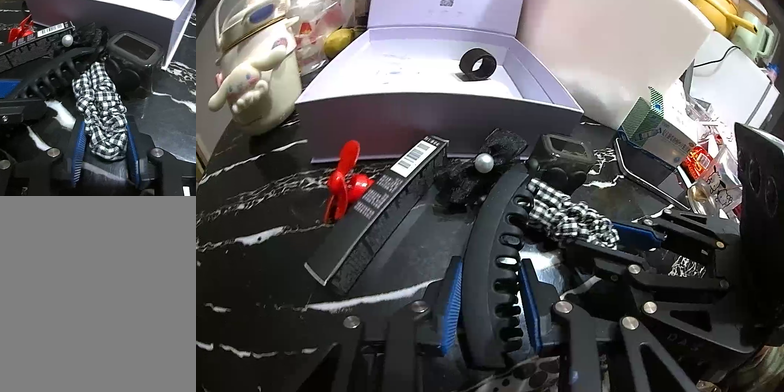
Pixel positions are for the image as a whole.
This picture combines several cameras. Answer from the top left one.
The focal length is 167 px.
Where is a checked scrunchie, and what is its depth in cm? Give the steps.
Location: (102, 108)
Endpoints: (84, 118), (123, 105)
Apparent span = sqrt((123 - 84)**2 + (118 - 105)**2) = 41 px
True span ~ 3.1 cm
Distance from the camera = focal length * true span / apparent span = 167 * 3.1 / 41 = 12.6 cm
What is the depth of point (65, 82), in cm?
14.4
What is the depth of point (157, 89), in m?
0.150
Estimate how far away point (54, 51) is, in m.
0.160
